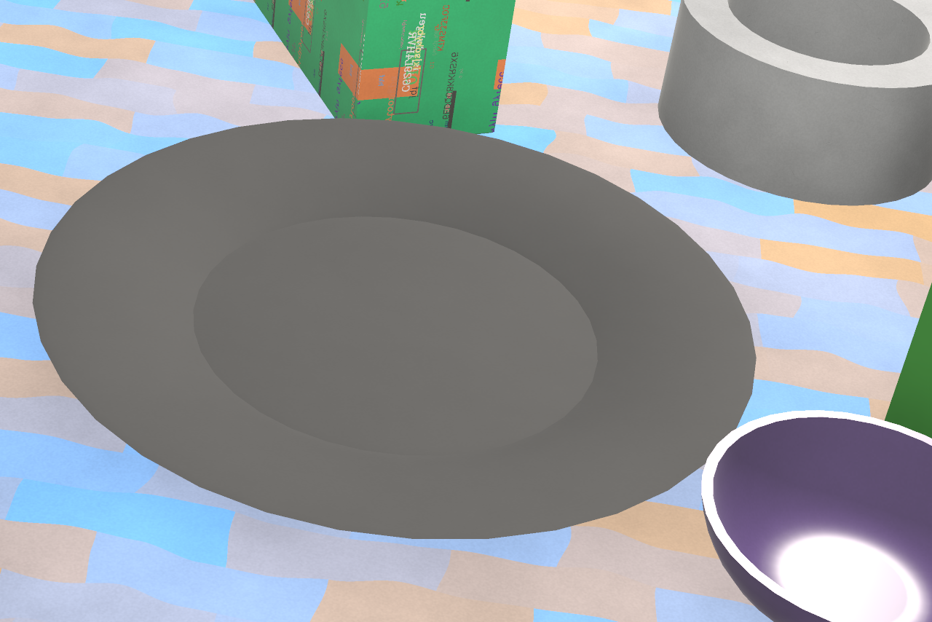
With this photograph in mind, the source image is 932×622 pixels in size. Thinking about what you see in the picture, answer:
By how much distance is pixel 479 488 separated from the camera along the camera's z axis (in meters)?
0.457

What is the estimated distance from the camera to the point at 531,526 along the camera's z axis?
441mm

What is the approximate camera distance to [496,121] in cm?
64.7

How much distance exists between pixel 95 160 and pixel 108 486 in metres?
0.166

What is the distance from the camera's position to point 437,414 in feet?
1.615

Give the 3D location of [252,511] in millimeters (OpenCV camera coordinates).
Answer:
(-56, 52, 455)

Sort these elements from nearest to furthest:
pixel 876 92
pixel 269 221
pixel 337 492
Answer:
1. pixel 337 492
2. pixel 269 221
3. pixel 876 92

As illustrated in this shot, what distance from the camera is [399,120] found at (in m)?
0.619

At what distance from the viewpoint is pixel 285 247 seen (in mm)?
552

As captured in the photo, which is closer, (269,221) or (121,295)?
(121,295)

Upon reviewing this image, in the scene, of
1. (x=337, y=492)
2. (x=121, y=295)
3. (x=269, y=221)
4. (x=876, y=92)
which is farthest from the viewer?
(x=876, y=92)

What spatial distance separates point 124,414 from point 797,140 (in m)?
0.275

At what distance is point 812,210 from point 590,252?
105mm

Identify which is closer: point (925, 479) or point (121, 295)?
point (925, 479)

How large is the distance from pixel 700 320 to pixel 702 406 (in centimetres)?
4.5

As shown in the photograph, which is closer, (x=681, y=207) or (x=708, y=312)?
(x=708, y=312)

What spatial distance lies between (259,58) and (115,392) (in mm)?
231

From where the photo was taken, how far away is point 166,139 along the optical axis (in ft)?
1.985

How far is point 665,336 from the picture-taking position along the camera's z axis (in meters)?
0.527

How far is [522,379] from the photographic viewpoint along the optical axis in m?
0.511

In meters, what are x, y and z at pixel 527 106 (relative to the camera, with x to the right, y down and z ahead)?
(0.023, -0.077, 0.661)

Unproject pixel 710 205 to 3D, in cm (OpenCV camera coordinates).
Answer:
(8.7, -3.7, 61.8)

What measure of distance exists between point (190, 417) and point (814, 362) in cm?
20.0
